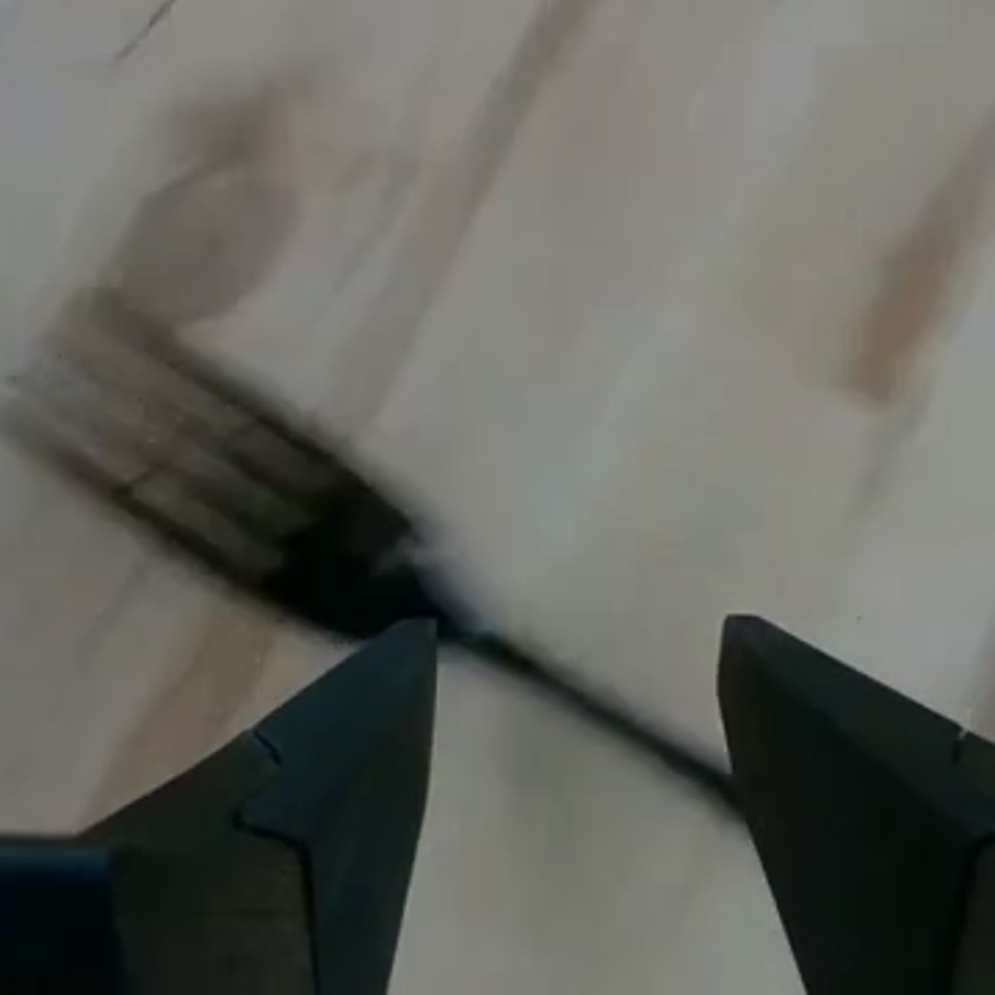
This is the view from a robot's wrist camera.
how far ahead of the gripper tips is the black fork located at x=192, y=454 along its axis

Still 1.5 centimeters.

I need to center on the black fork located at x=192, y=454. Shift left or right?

The black fork located at x=192, y=454? left.

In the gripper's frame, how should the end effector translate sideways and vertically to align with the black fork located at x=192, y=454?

The gripper should go 5.2 centimeters to the left and 2.2 centimeters up.

